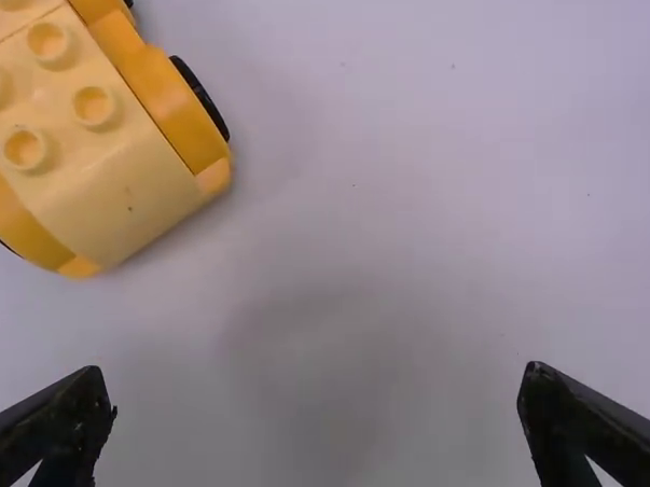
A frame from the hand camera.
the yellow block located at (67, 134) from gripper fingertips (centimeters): 7.6
